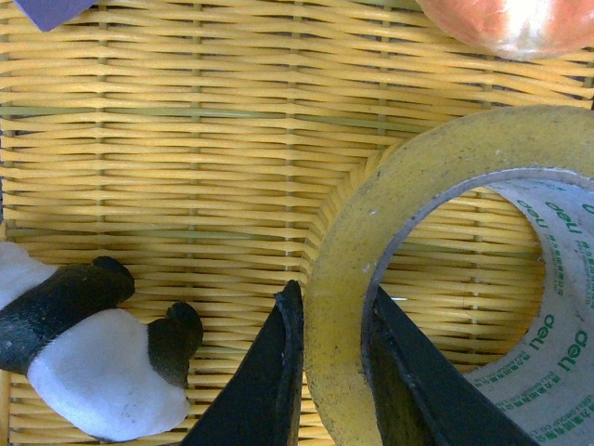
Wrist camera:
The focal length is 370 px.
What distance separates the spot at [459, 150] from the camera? Estimated at 8.7 centimeters.
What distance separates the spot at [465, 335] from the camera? Estimated at 14.7 centimeters.
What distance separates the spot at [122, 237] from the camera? Estimated at 13.6 centimeters.
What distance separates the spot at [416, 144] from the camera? Estimated at 8.8 centimeters.
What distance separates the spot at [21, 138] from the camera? Estimated at 13.1 centimeters.
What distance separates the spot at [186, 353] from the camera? Estimated at 12.0 centimeters.
